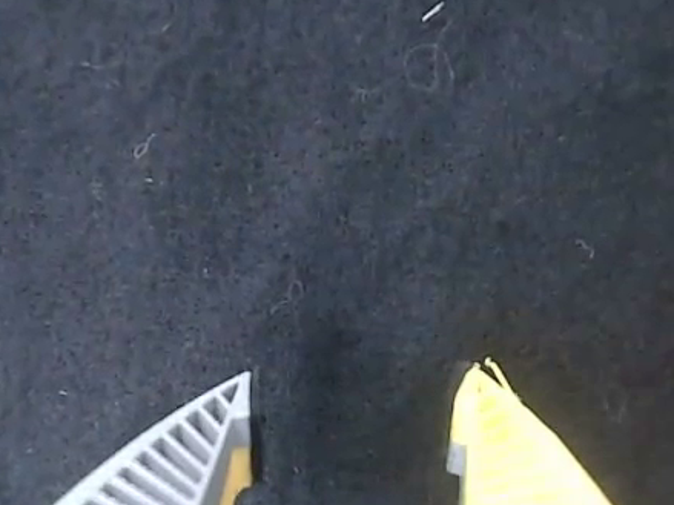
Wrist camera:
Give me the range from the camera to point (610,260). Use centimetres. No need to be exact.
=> About 14 centimetres.
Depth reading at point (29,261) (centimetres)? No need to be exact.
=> Estimated at 15 centimetres.
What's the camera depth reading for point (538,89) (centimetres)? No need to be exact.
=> Point (538,89) sits about 14 centimetres away.
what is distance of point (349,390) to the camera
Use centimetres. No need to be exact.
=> It's about 14 centimetres away.
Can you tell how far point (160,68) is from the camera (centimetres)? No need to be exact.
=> Point (160,68) sits about 14 centimetres away.
